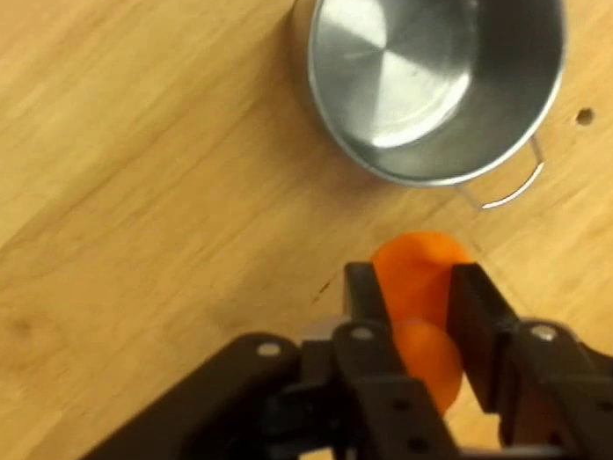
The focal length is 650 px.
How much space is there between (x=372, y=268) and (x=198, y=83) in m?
0.151

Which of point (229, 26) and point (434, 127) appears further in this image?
point (434, 127)

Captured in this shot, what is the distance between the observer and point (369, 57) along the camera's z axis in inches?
11.28

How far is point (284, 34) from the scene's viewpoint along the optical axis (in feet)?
0.912

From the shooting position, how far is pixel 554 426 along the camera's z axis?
98 mm

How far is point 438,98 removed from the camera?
0.296 meters

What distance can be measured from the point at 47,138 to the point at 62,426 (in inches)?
5.47

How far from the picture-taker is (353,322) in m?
0.130

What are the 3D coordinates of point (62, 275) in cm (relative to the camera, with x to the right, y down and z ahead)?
(-11.0, 2.1, 28.9)

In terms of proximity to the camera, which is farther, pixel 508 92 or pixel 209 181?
pixel 209 181

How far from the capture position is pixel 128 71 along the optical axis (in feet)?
0.887

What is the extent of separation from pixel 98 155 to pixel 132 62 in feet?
0.137

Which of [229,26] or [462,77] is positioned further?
[462,77]

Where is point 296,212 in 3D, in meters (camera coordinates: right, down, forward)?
(-0.005, -0.008, 0.302)

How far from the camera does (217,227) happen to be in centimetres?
29.7

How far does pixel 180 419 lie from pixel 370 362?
3.6 centimetres

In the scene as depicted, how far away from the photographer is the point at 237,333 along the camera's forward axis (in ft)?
1.027
